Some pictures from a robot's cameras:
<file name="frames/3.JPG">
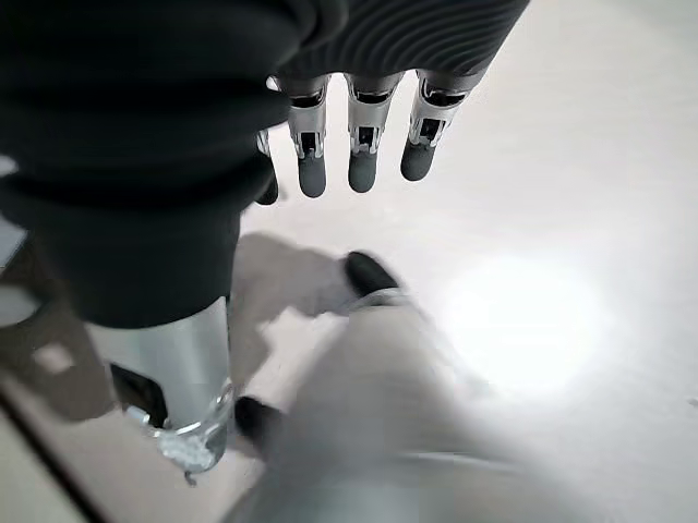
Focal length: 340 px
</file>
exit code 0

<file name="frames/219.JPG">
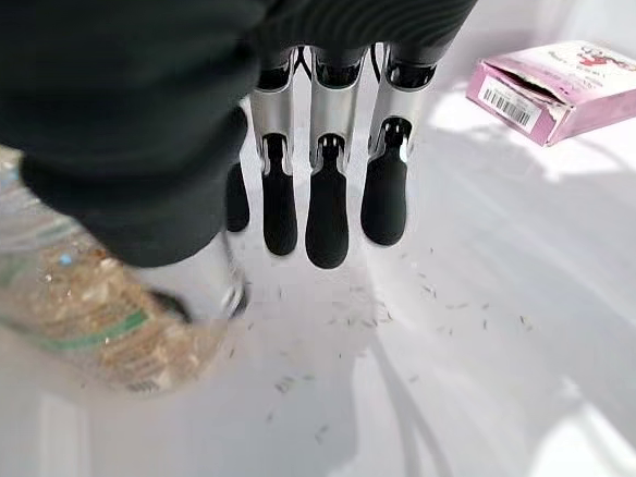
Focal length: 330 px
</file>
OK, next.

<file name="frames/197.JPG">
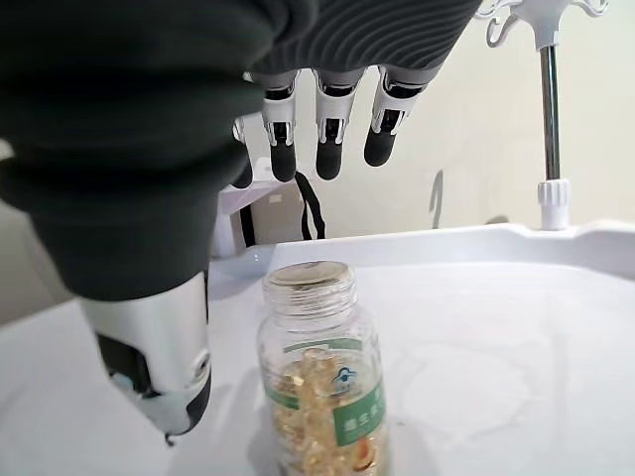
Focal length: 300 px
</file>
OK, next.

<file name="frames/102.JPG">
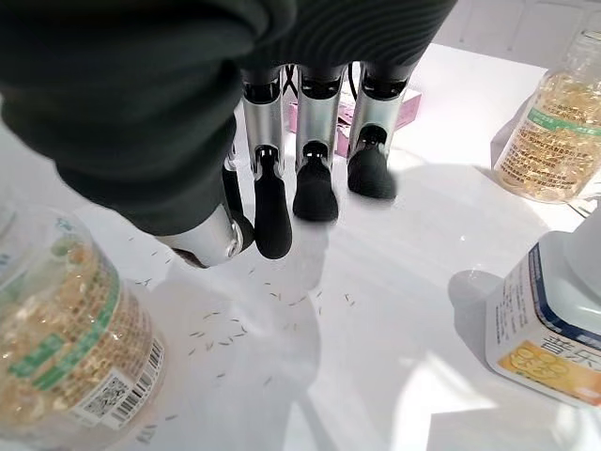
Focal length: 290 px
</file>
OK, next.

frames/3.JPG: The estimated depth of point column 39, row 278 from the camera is 647mm.
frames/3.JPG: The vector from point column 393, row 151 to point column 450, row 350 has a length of 323mm.
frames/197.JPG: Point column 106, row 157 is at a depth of 43mm.
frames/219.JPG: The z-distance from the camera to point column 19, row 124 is 32mm.
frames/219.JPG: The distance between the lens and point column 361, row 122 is 221mm.
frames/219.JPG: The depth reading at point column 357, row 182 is 186mm.
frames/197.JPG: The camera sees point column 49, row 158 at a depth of 43mm.
